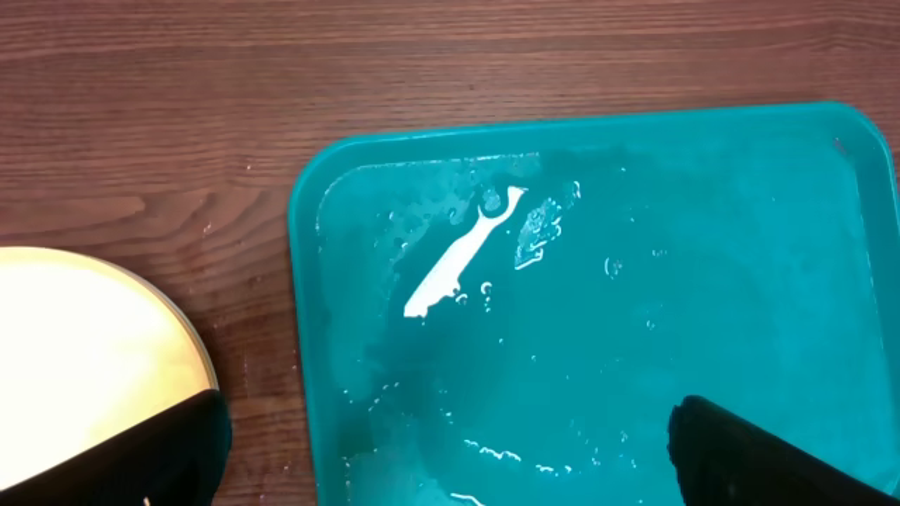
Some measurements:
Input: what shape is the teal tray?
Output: Rectangular with rounded corners
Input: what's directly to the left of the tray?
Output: A round, pale cream-colored object is to the left of the tray.
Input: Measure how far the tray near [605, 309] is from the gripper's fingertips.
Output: 8.9 inches
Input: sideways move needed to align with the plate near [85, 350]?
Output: 7.9 inches left
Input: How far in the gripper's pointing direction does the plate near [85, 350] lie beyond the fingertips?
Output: 5.1 inches
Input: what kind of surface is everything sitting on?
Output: It's a dark reddish-brown surface with a wood grain.
